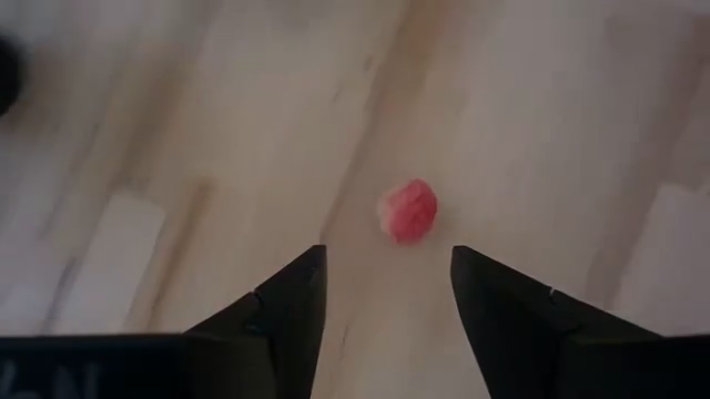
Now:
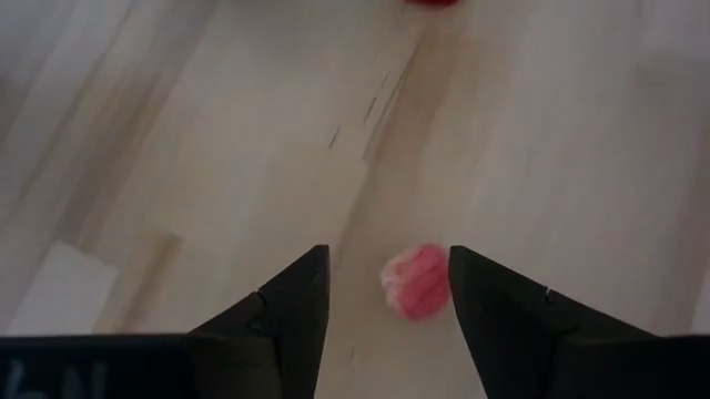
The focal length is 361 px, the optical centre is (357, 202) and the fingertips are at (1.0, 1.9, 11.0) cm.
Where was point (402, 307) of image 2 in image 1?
[392, 231]
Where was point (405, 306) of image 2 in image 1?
[395, 230]
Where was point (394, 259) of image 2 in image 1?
[388, 193]
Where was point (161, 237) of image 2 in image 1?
[200, 179]
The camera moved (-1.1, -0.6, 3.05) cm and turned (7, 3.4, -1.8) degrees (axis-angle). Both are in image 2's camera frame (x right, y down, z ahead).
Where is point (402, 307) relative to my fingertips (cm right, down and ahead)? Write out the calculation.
Match in image 1: (392, 231)
Lens distortion: small
With the camera's turn undone = (392, 231) rotated by (-7, -3.4, 1.8) degrees = (369, 277)
Disparity in x = 369 - 402 = -33 px
Pixels from centre = 369 - 357 = 12 px
Depth = (focal length · move right - pixels from centre · move ahead) / disparity = (361 · (-1.1) - 12 · 3.05) / (-33) = (-397.1 - 36.6) / (-33) = -433.7 / (-33) = 13.1 cm
Right of the camera = (x - centre x) · depth / focal length = (402 - 357) · 13.1 / 361 = 1.6 cm
Down from the camera = (y - centre y) · depth / focal length = (307 - 202) · 13.1 / 361 = 3.8 cm
Offset = (right, down, depth) - fingertips = (1.6, 3.8, 13.1) - (1.0, 1.9, 11.0) = (0.6, 1.9, 2.1) cm
Between the fingers? no
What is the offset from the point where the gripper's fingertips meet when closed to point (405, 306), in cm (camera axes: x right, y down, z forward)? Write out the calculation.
Match in image 1: (395, 230)
Lens distortion: small
With the camera's turn undone = (395, 230) rotated by (-7, -3.4, 1.8) degrees = (372, 276)
Disparity in x = 372 - 405 = -33 px
Pixels from centre = 372 - 357 = 15 px
Depth = (focal length · move right - pixels from centre · move ahead) / disparity = (361 · (-1.1) - 15 · 3.05) / (-33) = (-397.1 - 45.75) / (-33) = -442.85 / (-33) = 13.4 cm
Right of the camera = (x - centre x) · depth / focal length = (405 - 357) · 13.4 / 361 = 1.8 cm
Down from the camera = (y - centre y) · depth / focal length = (306 - 202) · 13.4 / 361 = 3.9 cm
Offset = (right, down, depth) - fingertips = (1.8, 3.9, 13.4) - (1.0, 1.9, 11.0) = (0.8, 2.0, 2.4) cm
Between the fingers? no
